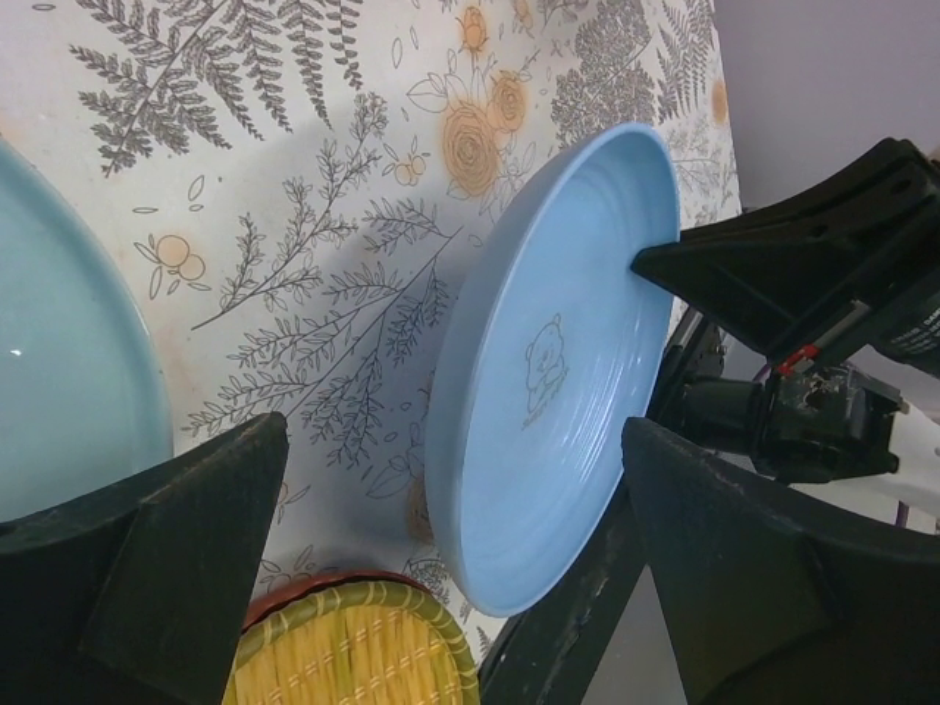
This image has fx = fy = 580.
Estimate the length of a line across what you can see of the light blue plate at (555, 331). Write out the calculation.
Physical size ~ 17.3 cm
Opposite edges: (480, 608), (613, 128)
Size in the image = sqrt((613 - 480)**2 + (608 - 128)**2) = 498 px
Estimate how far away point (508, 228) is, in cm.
16.6
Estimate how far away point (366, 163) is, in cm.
23.3
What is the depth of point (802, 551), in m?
0.071
